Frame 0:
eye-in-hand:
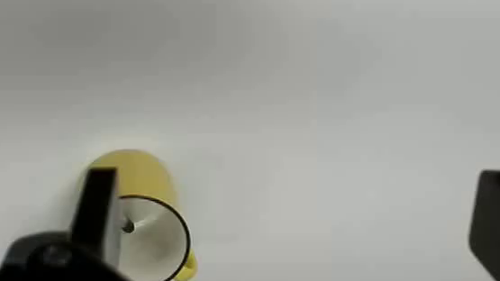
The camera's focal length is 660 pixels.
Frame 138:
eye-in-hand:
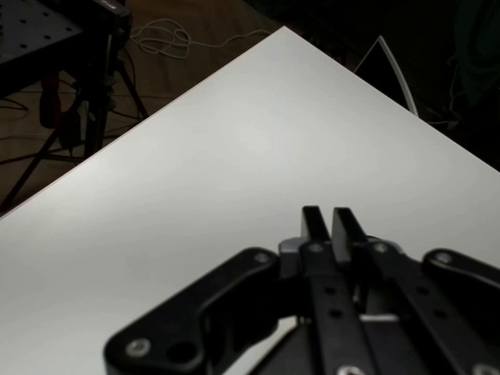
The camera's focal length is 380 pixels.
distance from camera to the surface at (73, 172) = 0.370 meters
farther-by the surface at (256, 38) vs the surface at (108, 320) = 2.034 meters
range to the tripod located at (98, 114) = 0.528 meters
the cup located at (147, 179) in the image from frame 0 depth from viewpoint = 0.548 meters
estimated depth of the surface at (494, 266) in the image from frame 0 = 0.159 meters
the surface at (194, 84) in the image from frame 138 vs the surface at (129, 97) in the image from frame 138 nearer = The surface at (129, 97) in the image from frame 138
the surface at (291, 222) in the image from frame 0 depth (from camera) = 0.663 meters
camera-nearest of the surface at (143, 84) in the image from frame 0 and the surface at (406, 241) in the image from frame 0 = The surface at (143, 84) in the image from frame 0
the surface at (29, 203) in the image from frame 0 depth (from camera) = 0.587 meters
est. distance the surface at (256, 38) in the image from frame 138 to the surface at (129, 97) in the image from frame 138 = 1.118 meters
